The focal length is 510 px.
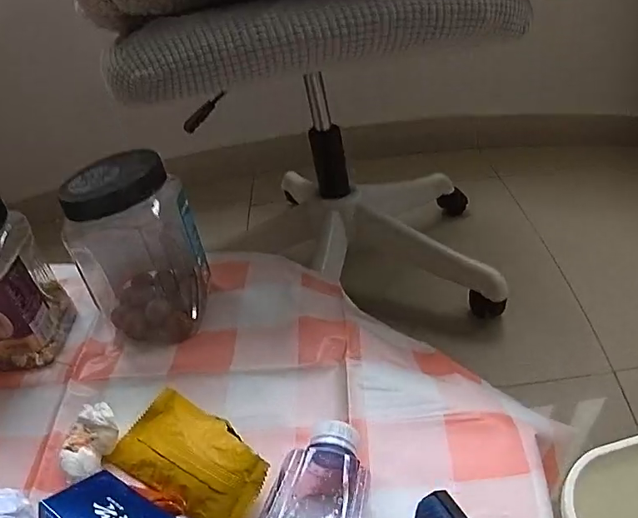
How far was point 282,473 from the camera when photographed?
28.4 centimetres

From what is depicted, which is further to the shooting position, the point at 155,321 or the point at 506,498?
the point at 155,321

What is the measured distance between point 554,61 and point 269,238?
3.018ft

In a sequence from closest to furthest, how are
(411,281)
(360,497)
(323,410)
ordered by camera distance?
(360,497), (323,410), (411,281)

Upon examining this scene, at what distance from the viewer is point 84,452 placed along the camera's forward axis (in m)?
0.32

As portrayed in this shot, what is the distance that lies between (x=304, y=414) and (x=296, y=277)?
0.587 feet

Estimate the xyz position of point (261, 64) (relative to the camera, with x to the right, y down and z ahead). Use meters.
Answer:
(-0.043, -0.175, 0.435)

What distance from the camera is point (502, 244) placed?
0.95 metres

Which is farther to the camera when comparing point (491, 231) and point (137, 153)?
point (491, 231)

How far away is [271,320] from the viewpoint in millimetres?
457

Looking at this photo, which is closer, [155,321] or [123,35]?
[155,321]

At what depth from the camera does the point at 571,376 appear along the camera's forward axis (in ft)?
2.24

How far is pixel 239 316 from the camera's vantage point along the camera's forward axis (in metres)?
0.47

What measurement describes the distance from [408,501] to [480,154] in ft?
3.66

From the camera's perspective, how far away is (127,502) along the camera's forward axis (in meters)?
0.27

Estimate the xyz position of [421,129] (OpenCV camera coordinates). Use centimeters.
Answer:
(26.8, -33.4, 127.6)

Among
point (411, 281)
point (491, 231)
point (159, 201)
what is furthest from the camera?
point (491, 231)

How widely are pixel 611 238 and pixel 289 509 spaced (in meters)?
0.94

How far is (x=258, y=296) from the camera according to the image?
48.7cm

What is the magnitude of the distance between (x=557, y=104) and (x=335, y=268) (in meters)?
0.89

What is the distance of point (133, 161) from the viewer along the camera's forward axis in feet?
1.35

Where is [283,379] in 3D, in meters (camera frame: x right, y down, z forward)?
(-0.027, 0.094, 0.395)

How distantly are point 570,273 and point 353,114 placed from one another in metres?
0.65
